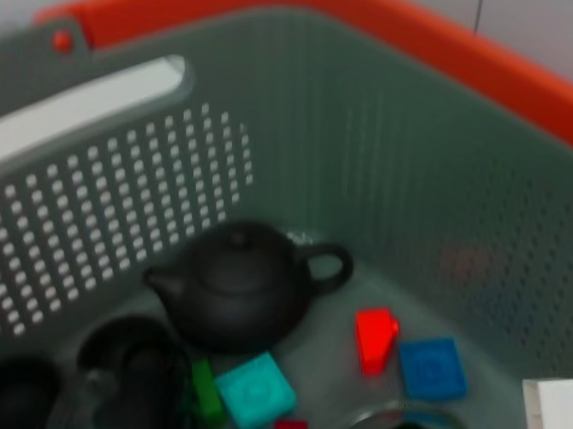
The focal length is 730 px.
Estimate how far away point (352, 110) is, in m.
0.396
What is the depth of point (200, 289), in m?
0.384
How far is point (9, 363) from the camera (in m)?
0.371
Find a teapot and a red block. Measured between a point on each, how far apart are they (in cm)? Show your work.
Teapot: at (238, 289), depth ≈ 38.5 cm
Red block: at (376, 325), depth ≈ 41.0 cm
Difference in the image plane ≈ 7.6 cm
Depth difference = 41.0 - 38.5 = 2.5 cm
Distance = sqrt(difference in the image plane^2 + depth difference^2) = sqrt(7.6^2 + 2.5^2) = 8.0 cm
